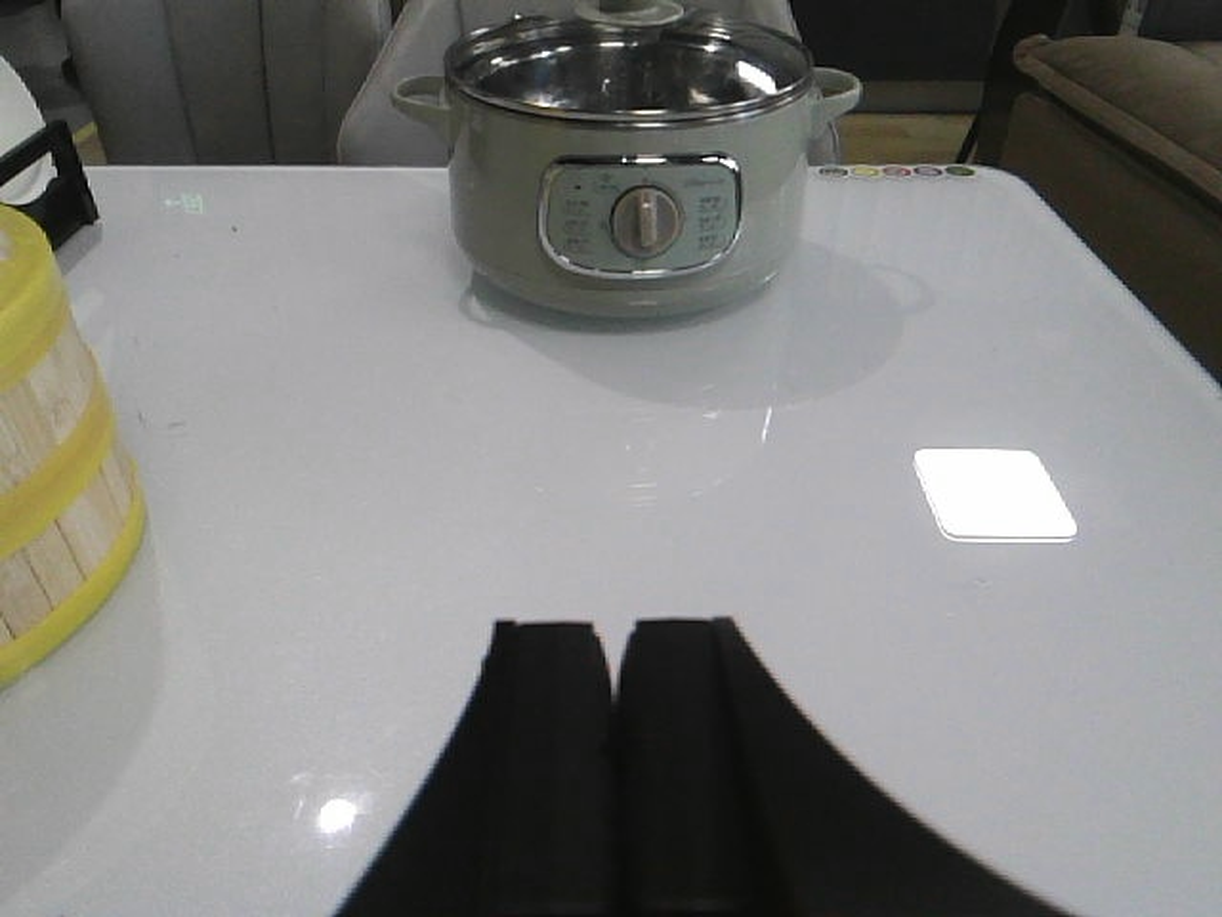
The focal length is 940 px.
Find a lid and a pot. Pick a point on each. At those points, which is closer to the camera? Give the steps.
Lid: at (757, 62), depth ≈ 63.1 cm
Pot: at (631, 153), depth ≈ 53.2 cm
Compare the depths: 53.2 < 63.1
Closer to the camera: pot
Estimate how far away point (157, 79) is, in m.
1.420
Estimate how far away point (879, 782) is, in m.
0.350
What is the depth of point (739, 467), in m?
0.497
